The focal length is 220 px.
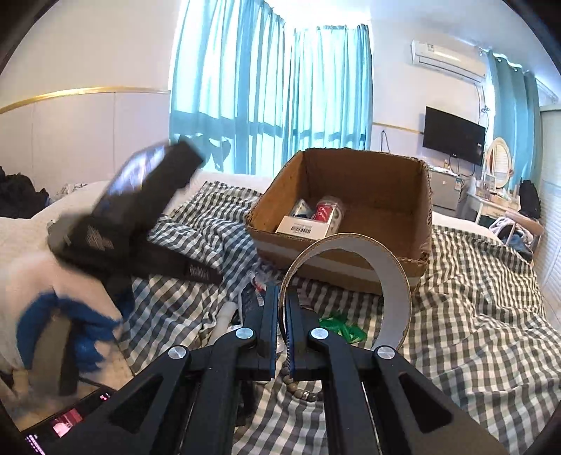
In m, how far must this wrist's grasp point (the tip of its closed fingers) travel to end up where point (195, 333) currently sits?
0.176

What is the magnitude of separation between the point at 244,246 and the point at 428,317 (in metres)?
0.350

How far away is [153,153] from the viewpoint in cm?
11.4

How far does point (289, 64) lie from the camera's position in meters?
1.888

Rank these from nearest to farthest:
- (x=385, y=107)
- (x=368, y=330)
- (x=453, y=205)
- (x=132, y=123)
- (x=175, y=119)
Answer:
(x=368, y=330) < (x=132, y=123) < (x=175, y=119) < (x=453, y=205) < (x=385, y=107)

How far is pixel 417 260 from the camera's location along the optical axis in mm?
221

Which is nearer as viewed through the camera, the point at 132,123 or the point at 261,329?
the point at 261,329

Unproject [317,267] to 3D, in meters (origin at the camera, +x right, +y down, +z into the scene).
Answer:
(0.057, 0.049, 0.324)

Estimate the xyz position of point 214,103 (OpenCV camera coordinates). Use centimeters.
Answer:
(-42.1, -85.4, 116.8)

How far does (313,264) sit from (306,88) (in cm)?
241.2

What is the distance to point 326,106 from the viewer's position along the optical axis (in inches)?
79.80

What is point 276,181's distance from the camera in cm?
38.1

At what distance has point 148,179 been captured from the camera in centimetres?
10.9

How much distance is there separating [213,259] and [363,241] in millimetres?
295

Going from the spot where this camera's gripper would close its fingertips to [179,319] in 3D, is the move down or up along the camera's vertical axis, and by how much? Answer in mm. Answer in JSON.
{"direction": "down", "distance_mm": 72}

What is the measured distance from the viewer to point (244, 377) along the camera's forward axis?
0.065 metres

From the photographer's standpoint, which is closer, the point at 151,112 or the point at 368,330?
the point at 368,330

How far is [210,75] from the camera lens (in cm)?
104.8

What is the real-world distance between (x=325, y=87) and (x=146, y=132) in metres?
1.974

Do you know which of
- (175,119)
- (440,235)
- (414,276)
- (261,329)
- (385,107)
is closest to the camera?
(261,329)

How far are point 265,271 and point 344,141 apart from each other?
213.6cm

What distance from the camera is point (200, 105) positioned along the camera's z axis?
3.567 feet

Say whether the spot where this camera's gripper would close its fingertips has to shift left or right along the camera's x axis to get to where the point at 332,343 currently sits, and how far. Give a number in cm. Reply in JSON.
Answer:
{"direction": "right", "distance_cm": 1.9}

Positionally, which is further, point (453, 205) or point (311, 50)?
point (311, 50)

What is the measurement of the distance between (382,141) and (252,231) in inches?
82.80

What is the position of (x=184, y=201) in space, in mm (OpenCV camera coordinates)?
(-263, -93, 552)

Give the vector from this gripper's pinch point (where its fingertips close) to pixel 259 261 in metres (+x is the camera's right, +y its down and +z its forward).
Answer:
(-0.040, 0.015, 0.286)
